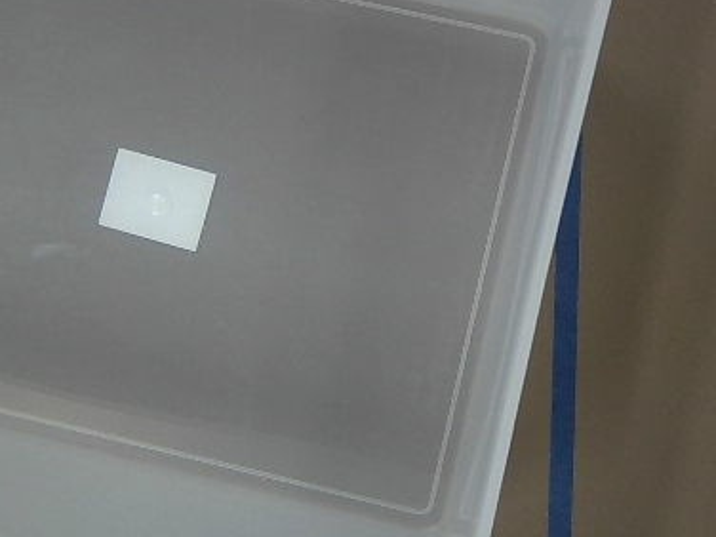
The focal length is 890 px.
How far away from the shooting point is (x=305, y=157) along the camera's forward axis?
0.383m

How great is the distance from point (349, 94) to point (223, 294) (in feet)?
0.336

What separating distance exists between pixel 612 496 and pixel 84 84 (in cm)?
28.9

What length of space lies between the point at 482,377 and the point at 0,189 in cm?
22.7

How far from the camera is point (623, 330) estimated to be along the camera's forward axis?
370 mm

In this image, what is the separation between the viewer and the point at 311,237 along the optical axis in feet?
1.262

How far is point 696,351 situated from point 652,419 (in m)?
0.034

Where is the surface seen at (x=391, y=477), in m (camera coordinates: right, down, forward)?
(0.015, 0.089, 0.386)

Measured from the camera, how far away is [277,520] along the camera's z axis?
1.240ft

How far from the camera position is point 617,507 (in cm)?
37.5

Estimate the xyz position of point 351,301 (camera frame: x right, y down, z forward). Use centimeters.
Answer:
(-0.3, 1.4, 38.4)

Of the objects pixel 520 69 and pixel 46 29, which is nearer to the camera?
pixel 520 69

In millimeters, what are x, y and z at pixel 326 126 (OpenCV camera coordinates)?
(-14, -61, 381)

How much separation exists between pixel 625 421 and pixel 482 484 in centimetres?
11.0

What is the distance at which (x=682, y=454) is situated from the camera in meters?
0.370

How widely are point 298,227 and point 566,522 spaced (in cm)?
16.9

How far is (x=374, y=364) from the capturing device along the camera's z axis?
38.4 centimetres

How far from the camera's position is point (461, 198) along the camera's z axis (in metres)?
0.375

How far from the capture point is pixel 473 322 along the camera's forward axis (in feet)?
1.239

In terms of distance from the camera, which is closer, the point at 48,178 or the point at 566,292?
the point at 566,292

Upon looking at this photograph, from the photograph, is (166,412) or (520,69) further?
(166,412)
